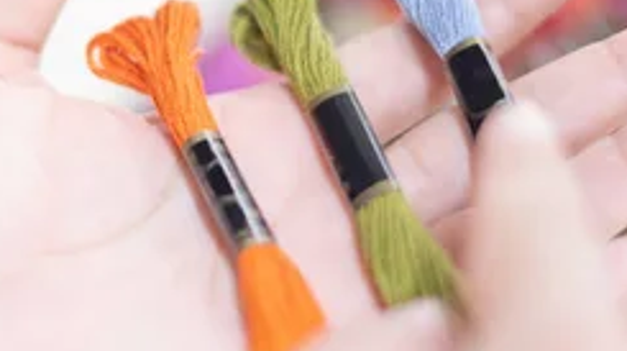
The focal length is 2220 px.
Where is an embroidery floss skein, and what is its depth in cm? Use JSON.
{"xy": [216, 175], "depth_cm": 40.9}
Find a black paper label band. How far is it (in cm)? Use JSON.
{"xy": [351, 144], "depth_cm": 41.4}
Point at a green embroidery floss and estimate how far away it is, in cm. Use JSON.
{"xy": [344, 137], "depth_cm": 41.5}
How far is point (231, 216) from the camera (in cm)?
40.6
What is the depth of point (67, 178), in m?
0.408
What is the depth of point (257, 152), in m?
0.429
